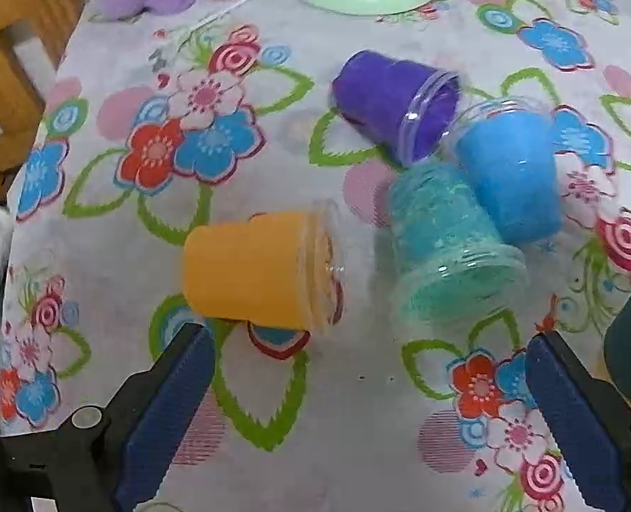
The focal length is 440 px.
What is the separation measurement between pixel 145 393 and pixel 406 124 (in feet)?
0.735

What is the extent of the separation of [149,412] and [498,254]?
6.85 inches

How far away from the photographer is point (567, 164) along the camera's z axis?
0.994 ft

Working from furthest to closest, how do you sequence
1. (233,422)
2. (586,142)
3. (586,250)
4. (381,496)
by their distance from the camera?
(586,142) > (586,250) > (233,422) > (381,496)

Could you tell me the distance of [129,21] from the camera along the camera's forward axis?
415mm

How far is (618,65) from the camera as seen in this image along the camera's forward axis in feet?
1.168

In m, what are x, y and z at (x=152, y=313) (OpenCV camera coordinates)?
(-0.107, 0.039, 0.271)

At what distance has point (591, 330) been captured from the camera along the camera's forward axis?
246 mm

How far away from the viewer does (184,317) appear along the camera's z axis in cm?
26.9

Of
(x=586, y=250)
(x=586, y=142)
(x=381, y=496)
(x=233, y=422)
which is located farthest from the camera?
(x=586, y=142)

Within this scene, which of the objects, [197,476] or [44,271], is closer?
[197,476]

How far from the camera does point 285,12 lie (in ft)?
1.316

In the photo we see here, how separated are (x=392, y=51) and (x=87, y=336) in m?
0.350

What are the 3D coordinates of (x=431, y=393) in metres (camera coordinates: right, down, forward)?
(0.066, 0.083, 0.241)

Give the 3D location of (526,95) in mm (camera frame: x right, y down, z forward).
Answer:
(188, -142, 337)

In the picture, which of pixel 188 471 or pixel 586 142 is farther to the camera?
pixel 586 142

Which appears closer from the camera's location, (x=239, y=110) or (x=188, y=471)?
(x=188, y=471)

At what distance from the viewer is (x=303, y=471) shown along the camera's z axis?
226 millimetres

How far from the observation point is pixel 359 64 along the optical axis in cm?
28.7

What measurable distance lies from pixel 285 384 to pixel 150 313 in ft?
0.327

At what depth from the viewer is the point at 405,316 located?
252 mm

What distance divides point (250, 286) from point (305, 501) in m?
0.126

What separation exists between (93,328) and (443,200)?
240 millimetres
